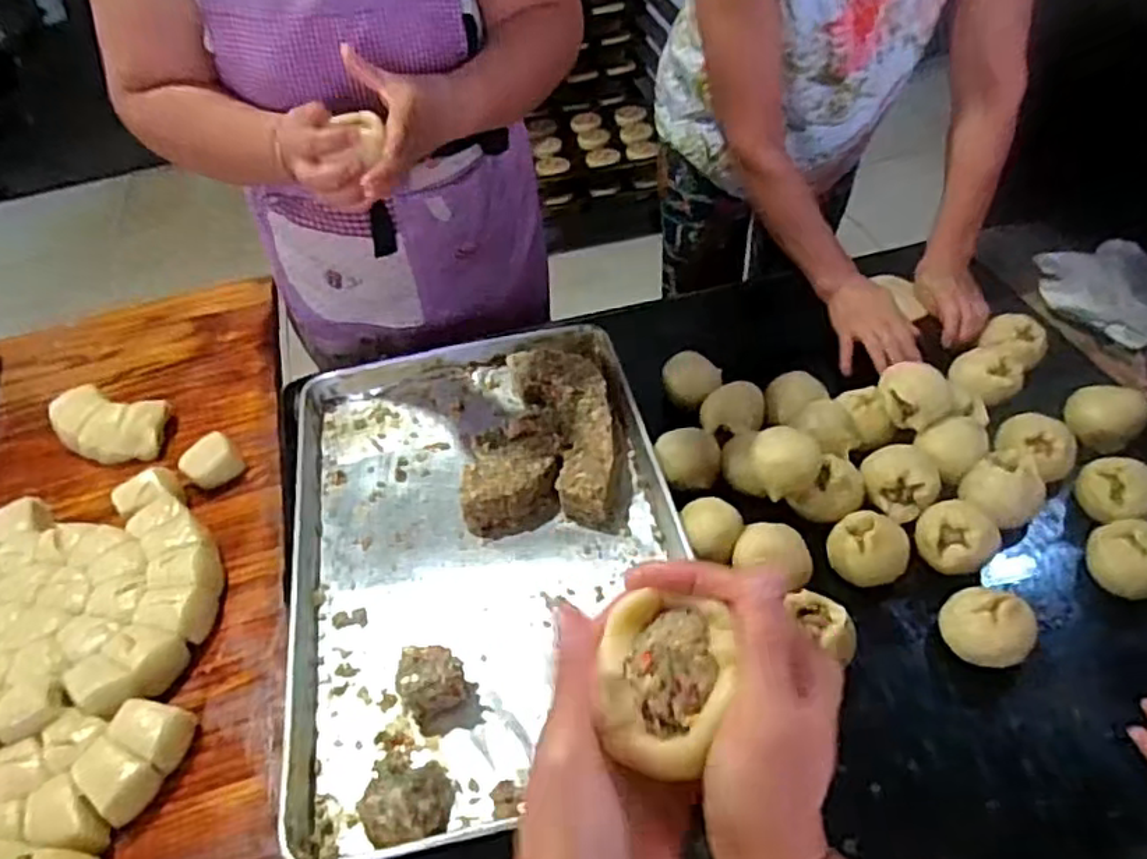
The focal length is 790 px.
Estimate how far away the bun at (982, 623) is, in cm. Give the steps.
Opposite edges: (937, 628), (1038, 628)
Real size ≈ 9.3 cm
Size in pixels = 1038 − 937 = 101 px
Distance from the camera = focal length × real size / size in pixels = 790 × 9.3 / 101 = 72.7 cm
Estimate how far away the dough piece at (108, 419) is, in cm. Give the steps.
Opposite edges: (47, 412), (164, 437)
Real size ≈ 15.0 cm
Size in pixels = √((164 − 47)² + (437 − 412)²) = 120 px
Distance from the camera = focal length × real size / size in pixels = 790 × 15.0 / 120 = 98.8 cm
